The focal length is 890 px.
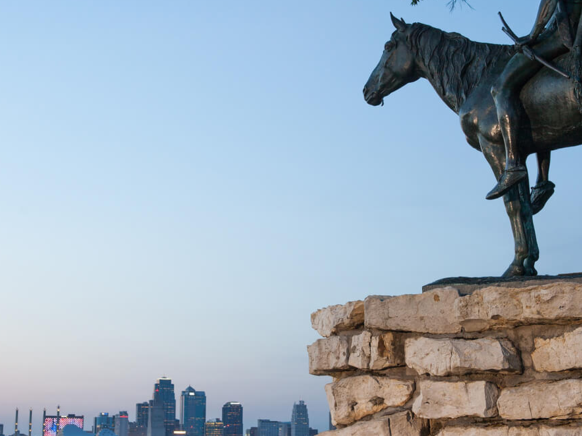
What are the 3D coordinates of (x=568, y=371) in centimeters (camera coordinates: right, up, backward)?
(130, -72, -423)

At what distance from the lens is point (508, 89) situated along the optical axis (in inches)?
200

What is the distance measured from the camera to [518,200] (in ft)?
16.9

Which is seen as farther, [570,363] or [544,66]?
[544,66]

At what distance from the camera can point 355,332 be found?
16.1ft

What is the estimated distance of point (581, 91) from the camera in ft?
16.0

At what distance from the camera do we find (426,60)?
571 cm

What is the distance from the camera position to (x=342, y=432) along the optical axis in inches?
187

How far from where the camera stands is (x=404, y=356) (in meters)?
4.69

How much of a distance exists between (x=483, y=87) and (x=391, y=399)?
1.96m

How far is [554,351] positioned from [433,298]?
2.18 ft

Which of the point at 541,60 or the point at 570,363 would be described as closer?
the point at 570,363

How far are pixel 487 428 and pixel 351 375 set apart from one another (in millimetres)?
834

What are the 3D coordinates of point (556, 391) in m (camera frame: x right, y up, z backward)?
(1.23, -0.80, -4.19)

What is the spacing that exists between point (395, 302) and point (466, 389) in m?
0.59

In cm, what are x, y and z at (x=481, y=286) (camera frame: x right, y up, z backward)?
(99, -36, -465)

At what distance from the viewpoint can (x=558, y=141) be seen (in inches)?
202

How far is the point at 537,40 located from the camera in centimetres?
505

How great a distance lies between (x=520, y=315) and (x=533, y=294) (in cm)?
12

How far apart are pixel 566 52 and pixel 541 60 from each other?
0.18 metres
